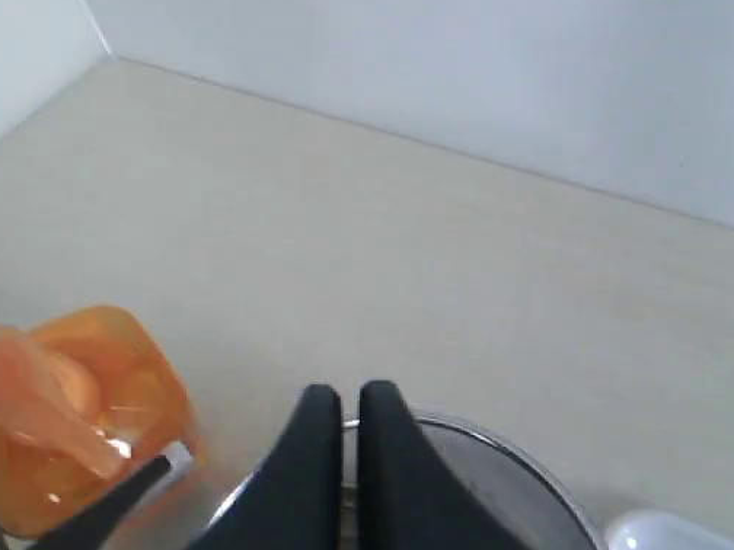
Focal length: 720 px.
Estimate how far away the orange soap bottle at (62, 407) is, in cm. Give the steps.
Actual size ≈ 7.8 cm
Opposite edges: (28, 332), (103, 495)
Size in the image = sqrt((103 - 28)^2 + (495 - 332)^2) = 179 px
Depth = focal length * actual size / size in the image = 720 * 7.8 / 179 = 31.4 cm
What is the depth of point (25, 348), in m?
0.293
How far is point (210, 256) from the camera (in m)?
0.611
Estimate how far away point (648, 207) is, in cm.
54.6
